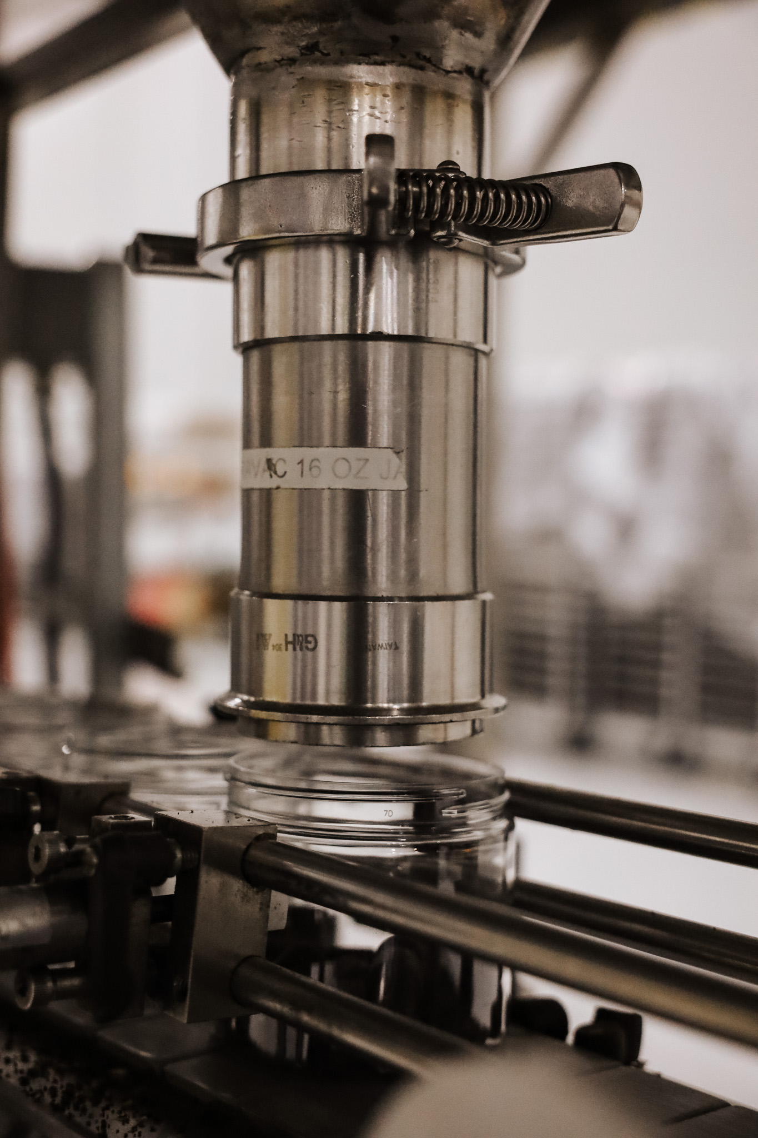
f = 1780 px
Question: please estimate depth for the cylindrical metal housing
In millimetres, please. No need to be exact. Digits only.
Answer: 543

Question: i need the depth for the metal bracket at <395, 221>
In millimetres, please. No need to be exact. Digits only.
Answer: 520

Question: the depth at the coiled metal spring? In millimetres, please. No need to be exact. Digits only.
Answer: 506

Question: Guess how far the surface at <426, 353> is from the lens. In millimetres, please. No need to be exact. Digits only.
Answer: 550

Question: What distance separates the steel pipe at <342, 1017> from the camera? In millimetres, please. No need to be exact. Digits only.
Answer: 483

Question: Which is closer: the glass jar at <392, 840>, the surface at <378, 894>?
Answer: surface at <378, 894>

